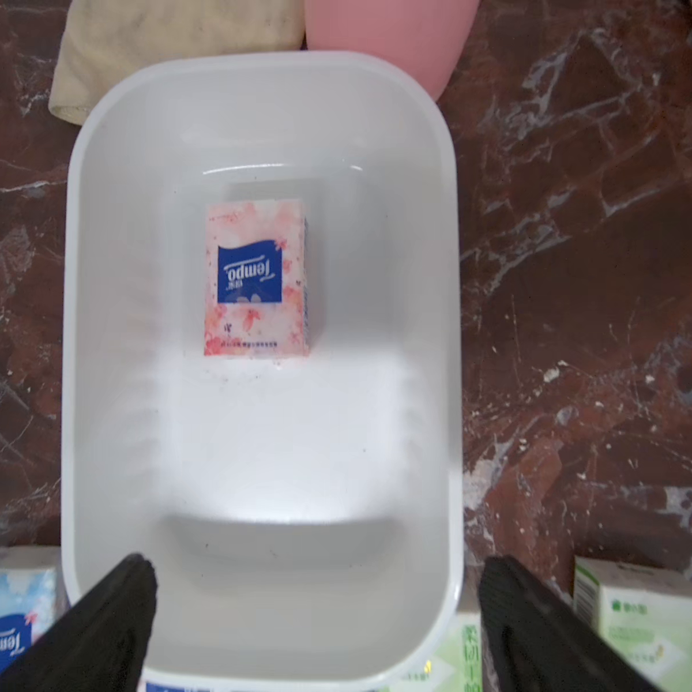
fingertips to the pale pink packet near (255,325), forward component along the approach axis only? 11.4 centimetres forward.
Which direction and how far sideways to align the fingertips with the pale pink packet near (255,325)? My estimate is 3.2 centimetres left.
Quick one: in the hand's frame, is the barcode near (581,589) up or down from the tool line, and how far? Move the gripper 10.6 centimetres down.
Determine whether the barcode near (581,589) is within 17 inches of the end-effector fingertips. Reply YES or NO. YES.
